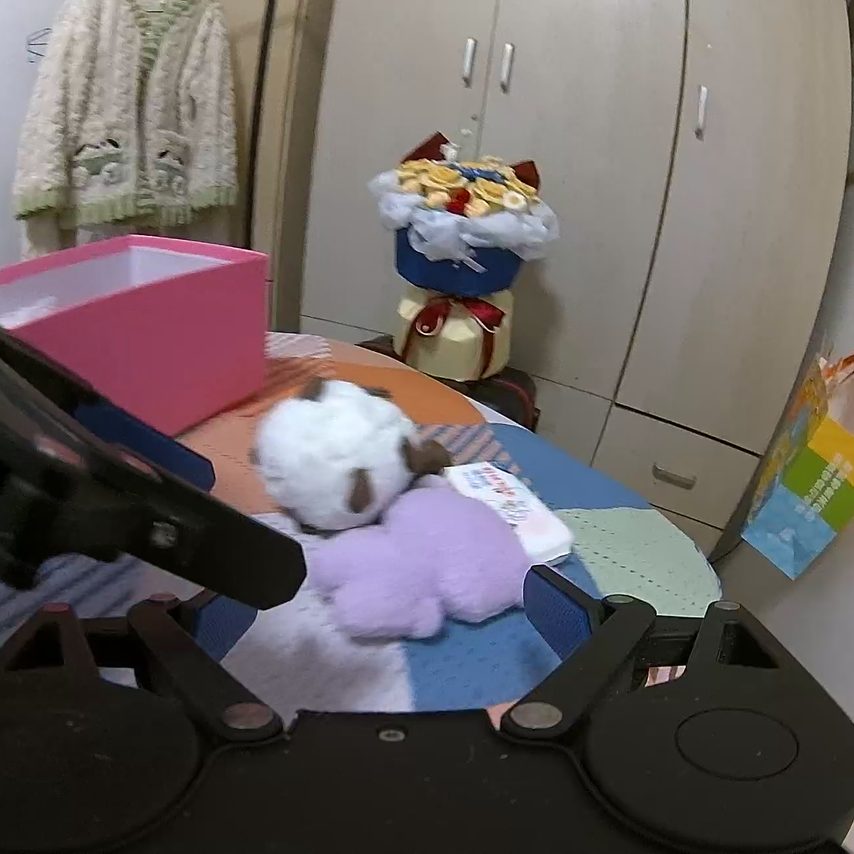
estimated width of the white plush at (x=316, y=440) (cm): 7
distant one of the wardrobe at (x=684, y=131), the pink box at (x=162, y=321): wardrobe
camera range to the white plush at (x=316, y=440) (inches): 9
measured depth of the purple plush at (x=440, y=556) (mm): 212
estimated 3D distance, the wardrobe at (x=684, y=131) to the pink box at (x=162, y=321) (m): 0.86
